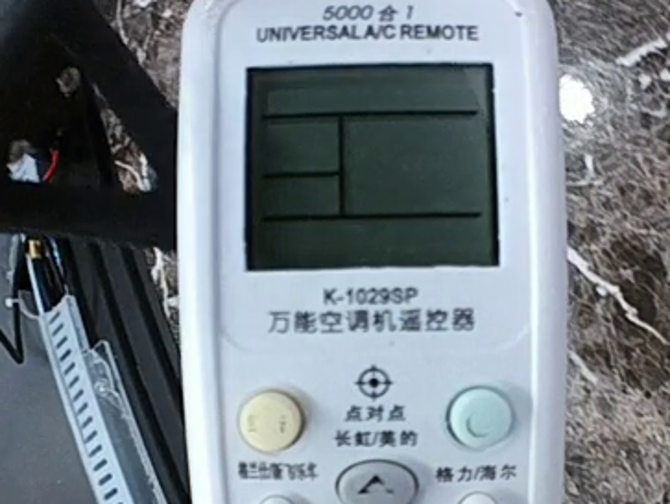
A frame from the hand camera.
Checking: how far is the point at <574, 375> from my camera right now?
262 mm

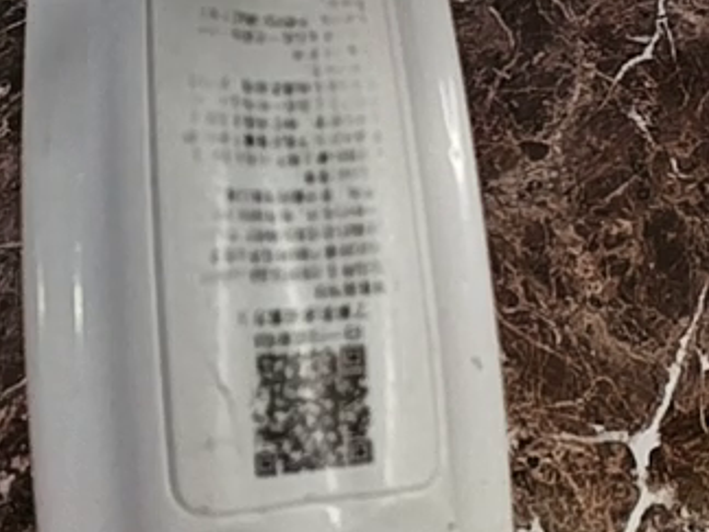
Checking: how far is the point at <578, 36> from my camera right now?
477 mm

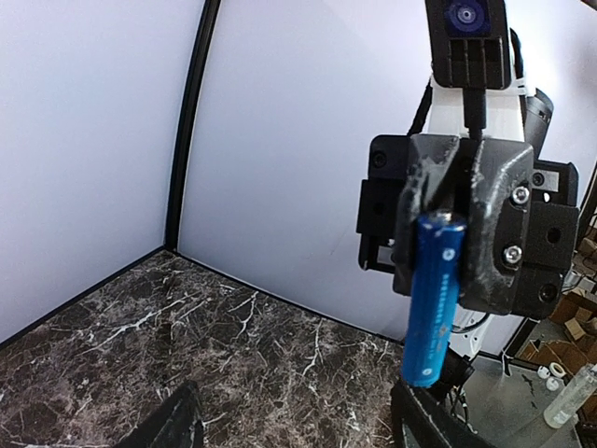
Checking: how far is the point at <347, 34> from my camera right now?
611 mm

